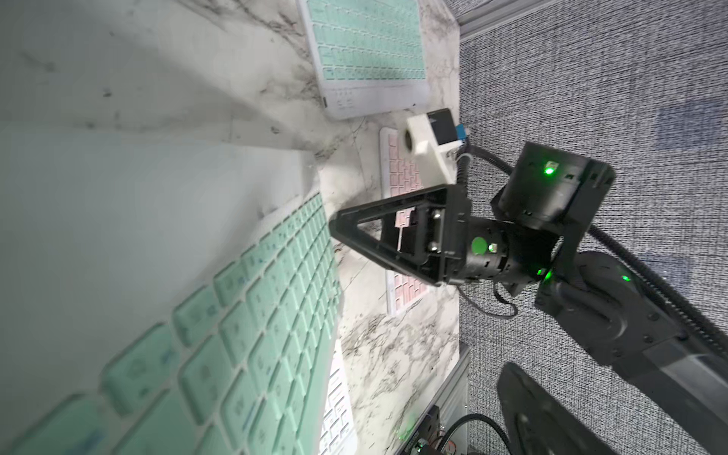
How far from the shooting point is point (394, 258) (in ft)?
0.570

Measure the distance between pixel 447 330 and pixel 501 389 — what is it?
0.488 metres

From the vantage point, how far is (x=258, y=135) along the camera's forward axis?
0.662 ft

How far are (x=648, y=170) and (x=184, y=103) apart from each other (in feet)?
2.160

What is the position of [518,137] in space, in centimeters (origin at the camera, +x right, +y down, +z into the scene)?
(31.7, -19.2, 55.0)

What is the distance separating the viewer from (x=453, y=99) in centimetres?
51.6

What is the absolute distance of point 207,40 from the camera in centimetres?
17.1

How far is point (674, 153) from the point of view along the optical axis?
0.419 metres

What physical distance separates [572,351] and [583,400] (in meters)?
0.100

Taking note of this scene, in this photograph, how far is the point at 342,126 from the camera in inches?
10.79

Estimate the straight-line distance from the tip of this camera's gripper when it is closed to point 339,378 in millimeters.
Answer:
215

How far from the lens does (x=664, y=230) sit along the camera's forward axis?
1.423 ft

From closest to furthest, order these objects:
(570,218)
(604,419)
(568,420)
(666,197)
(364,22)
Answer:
(568,420) < (570,218) < (364,22) < (666,197) < (604,419)

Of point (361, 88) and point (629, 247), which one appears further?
point (629, 247)

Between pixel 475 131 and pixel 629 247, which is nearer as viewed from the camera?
pixel 629 247

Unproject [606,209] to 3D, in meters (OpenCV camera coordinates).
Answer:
(0.440, -0.040, 0.478)

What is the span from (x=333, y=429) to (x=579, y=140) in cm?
61.3

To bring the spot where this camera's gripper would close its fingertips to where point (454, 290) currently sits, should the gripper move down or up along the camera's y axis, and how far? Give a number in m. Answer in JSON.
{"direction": "down", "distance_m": 0.071}

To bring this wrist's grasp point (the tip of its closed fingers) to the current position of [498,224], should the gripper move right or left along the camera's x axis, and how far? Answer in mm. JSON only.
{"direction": "right", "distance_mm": 108}

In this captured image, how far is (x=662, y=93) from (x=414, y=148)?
0.506 meters

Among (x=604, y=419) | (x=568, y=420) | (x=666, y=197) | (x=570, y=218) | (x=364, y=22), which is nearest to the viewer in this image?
(x=568, y=420)

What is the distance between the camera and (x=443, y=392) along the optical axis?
52.8cm

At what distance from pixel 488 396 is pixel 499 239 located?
611 mm

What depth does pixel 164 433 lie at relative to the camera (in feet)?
0.116

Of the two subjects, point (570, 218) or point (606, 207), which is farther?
point (606, 207)

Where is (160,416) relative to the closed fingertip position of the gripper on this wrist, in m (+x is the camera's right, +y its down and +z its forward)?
(-0.030, -0.026, -0.059)

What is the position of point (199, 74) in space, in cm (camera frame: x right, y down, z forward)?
(-11.5, -9.8, 16.8)
